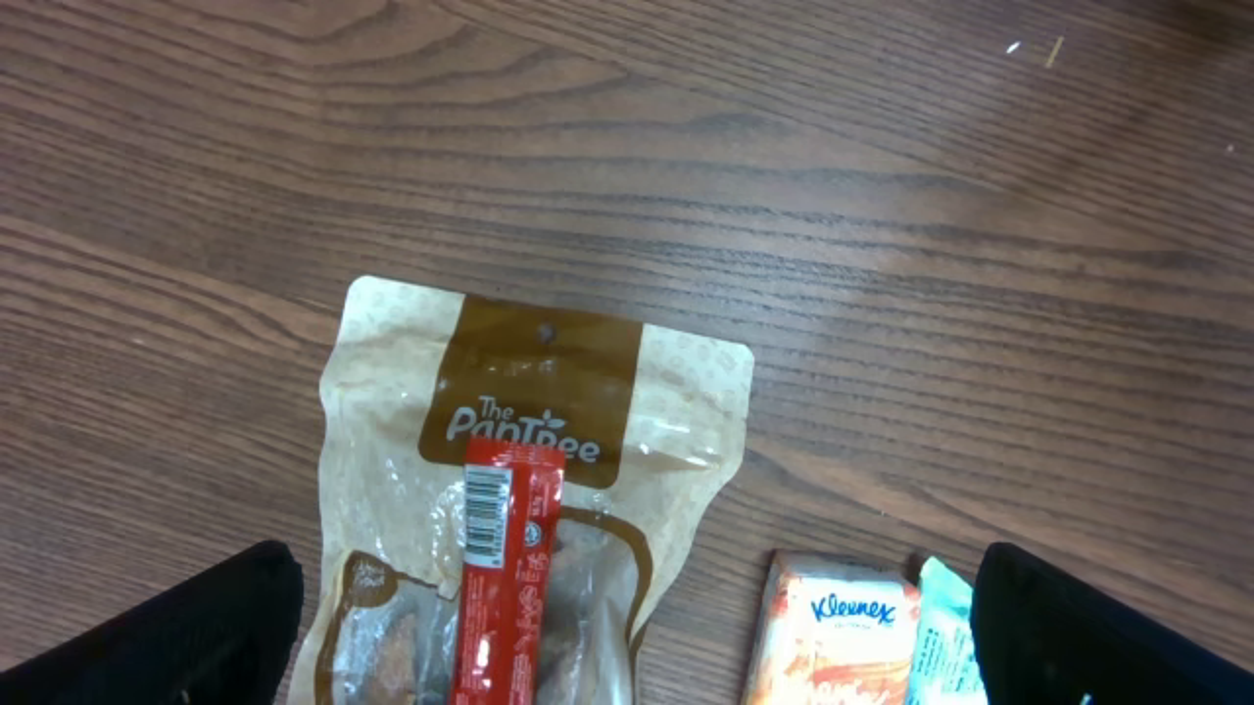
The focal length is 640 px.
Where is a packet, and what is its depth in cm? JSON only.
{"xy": [837, 623], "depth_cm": 22.3}
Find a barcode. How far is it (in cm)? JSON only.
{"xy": [484, 478], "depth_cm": 21.2}
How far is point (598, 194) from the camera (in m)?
0.244
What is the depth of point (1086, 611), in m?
0.071
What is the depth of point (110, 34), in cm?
23.8
